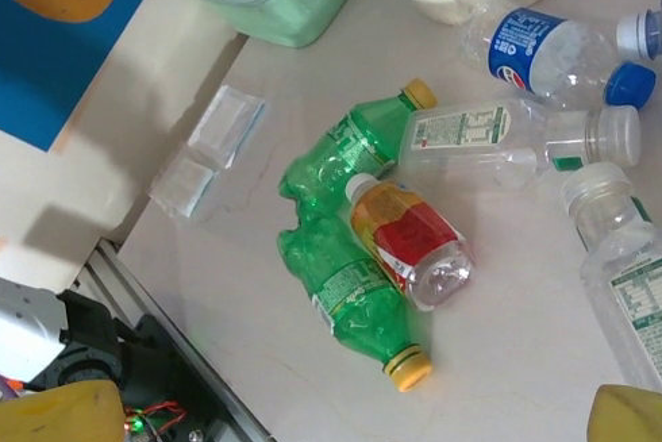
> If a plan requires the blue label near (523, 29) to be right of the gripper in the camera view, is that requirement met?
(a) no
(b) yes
b
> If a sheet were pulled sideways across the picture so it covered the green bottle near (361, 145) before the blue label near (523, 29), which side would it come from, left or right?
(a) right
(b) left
b
